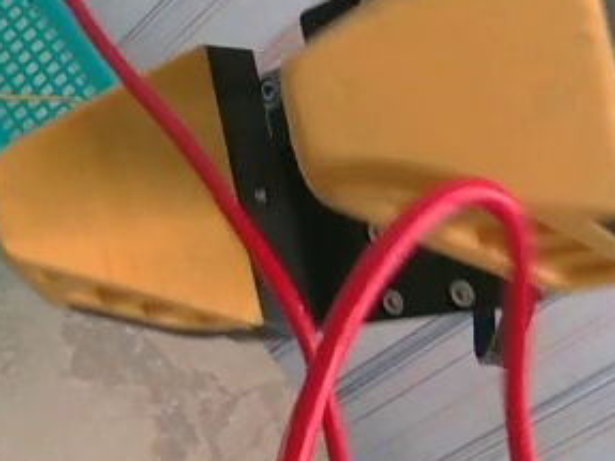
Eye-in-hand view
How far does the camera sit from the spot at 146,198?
It's 14.5cm away.
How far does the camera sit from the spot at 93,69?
It's 61.2cm away.
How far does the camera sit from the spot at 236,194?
It's 16.6cm away.
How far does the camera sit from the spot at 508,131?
It's 8.7cm away.
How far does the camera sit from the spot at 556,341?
It's 75.9cm away.
